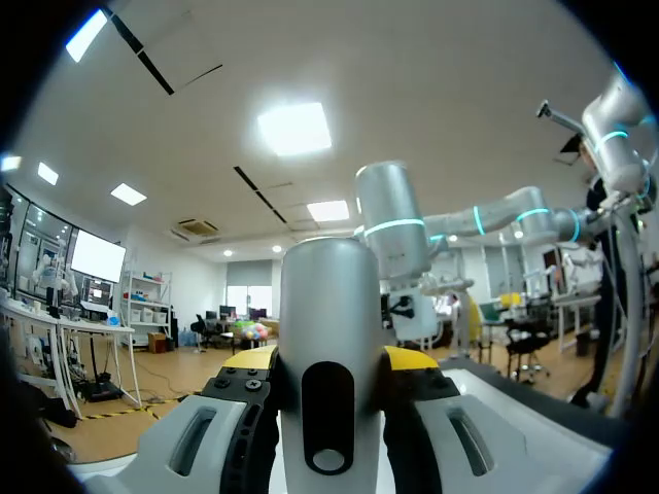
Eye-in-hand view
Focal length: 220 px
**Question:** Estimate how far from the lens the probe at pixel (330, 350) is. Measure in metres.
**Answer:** 0.08

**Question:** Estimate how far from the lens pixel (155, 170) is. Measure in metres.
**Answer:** 1.95

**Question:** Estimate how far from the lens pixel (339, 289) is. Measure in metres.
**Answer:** 0.09

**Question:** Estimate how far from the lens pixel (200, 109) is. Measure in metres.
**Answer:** 1.38

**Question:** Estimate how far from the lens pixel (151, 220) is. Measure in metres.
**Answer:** 3.15

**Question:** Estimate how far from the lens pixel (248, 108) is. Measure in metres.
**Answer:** 1.52

